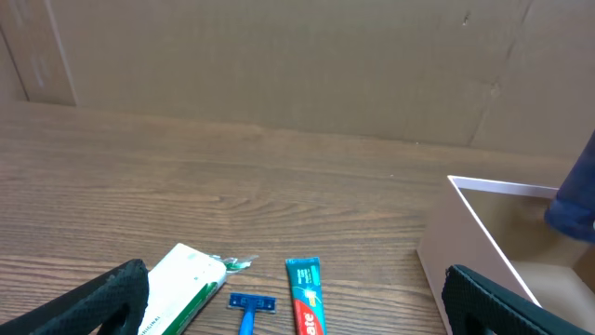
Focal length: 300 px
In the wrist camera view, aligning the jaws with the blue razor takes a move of 0.040 m to the left and 0.146 m down.
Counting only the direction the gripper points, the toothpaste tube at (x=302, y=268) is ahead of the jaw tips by 0.154 m.
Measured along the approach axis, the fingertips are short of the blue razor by 0.112 m.
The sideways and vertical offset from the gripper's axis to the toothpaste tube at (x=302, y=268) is 0.004 m to the right and 0.148 m down.
